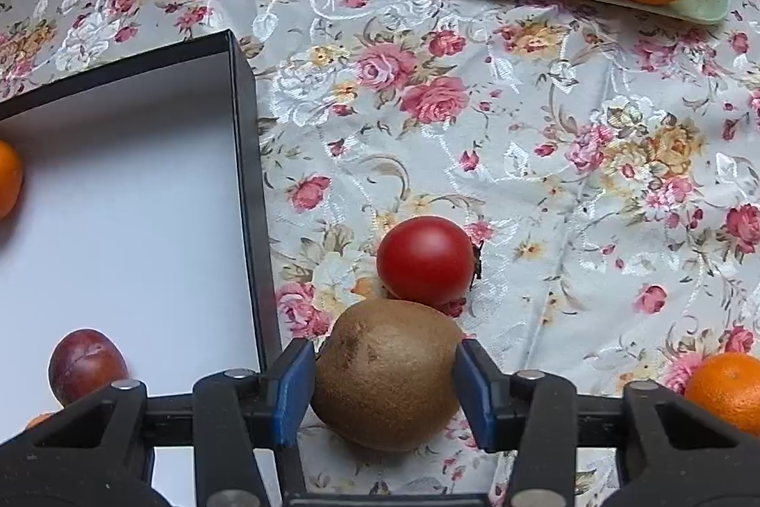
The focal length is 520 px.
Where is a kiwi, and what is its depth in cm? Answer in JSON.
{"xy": [384, 364], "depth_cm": 15.6}
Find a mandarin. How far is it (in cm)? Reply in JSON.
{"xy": [731, 386], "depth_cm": 16.0}
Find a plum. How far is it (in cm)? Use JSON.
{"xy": [87, 361], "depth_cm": 17.3}
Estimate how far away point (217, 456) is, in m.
0.07
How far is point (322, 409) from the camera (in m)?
0.16
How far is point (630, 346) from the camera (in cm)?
19.3
